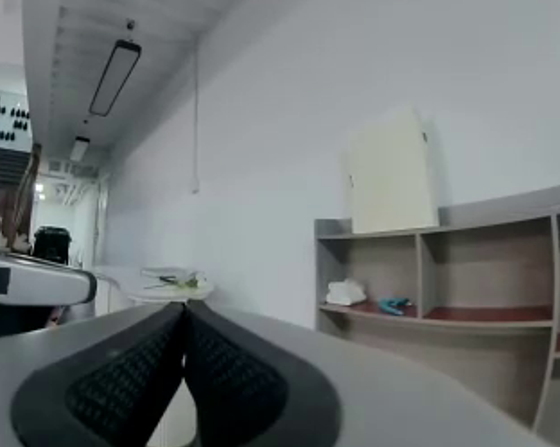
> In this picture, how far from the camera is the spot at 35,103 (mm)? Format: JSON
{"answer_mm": 2070}
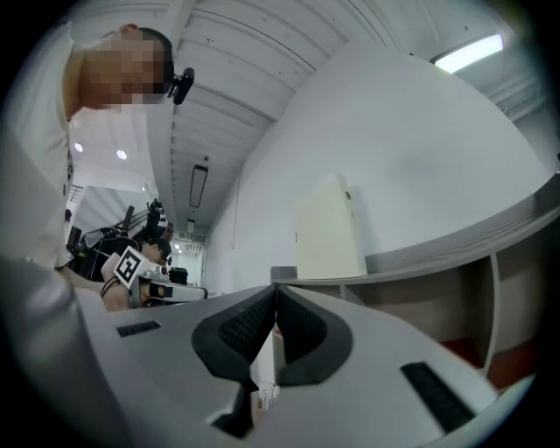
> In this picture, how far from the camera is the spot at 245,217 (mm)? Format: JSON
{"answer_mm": 1364}
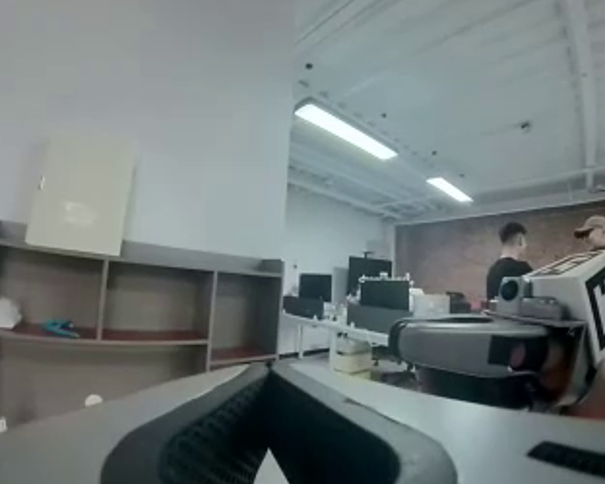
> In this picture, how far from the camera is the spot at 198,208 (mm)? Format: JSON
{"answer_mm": 965}
